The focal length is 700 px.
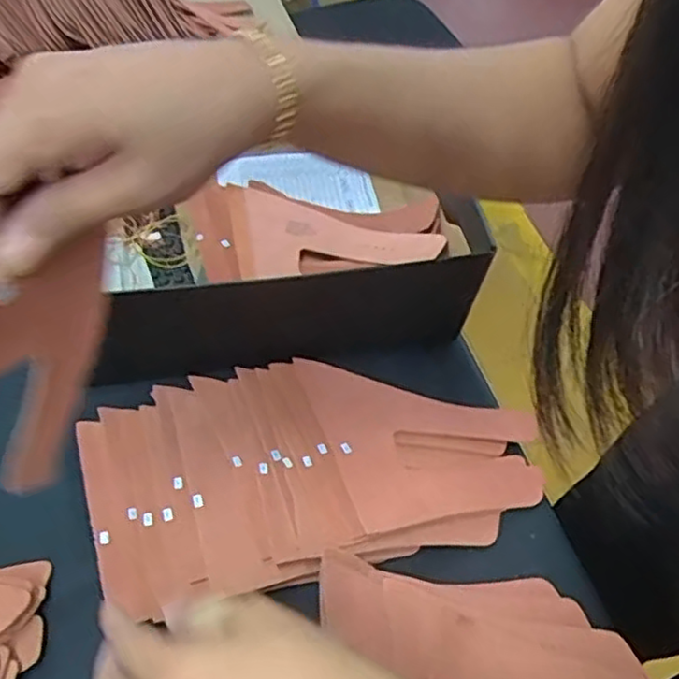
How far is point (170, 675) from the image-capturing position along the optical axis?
292 mm

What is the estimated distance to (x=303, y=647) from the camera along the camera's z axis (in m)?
0.292

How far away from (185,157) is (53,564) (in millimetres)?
323

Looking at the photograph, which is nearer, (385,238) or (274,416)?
(274,416)

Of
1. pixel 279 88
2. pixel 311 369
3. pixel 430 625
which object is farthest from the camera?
pixel 311 369

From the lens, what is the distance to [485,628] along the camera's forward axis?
43.6 centimetres

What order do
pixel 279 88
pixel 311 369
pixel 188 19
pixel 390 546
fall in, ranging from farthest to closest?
1. pixel 188 19
2. pixel 311 369
3. pixel 390 546
4. pixel 279 88

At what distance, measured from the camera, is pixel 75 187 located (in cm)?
25.2

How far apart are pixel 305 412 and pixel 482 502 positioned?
0.142m

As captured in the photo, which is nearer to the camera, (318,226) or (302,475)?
(302,475)

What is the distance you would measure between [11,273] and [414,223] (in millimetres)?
389

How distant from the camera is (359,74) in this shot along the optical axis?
292 millimetres

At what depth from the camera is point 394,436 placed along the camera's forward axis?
1.686ft

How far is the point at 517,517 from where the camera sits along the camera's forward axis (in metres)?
0.505

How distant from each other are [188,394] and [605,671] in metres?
0.334

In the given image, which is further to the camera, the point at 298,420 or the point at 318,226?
the point at 318,226

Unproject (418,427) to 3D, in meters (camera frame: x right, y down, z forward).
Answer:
(0.059, 0.066, 0.525)

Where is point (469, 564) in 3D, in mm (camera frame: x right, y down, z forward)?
(90, 154, 481)

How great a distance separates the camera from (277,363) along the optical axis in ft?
1.781

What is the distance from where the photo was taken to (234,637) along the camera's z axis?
30.0 centimetres

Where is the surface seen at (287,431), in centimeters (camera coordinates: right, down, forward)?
(-3.7, 6.6, 50.2)

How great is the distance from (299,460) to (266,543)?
62 mm
